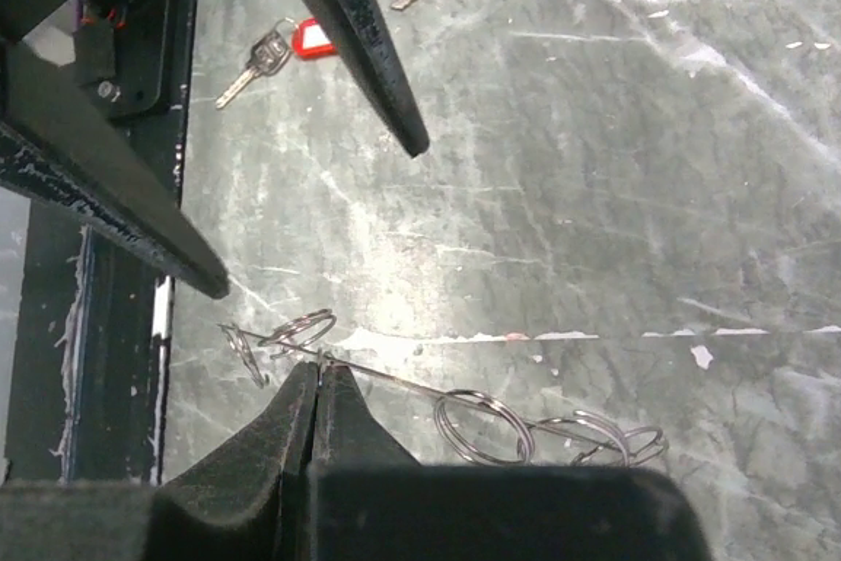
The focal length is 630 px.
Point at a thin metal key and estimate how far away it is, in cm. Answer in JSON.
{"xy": [271, 48], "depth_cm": 34.9}
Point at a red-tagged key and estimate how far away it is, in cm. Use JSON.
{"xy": [309, 47], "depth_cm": 33.4}
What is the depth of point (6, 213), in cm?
41.8
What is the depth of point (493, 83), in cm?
29.1
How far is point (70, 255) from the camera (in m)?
0.38
